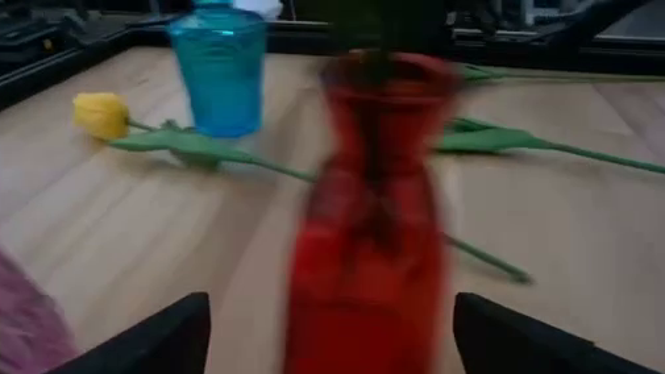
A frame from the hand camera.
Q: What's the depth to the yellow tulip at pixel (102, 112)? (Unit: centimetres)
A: about 31.0 centimetres
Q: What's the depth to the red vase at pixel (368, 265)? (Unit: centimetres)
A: about 12.4 centimetres
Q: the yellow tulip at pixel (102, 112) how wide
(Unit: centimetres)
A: about 3.9 centimetres
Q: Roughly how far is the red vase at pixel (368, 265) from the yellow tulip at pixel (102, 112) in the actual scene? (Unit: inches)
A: about 10.5 inches
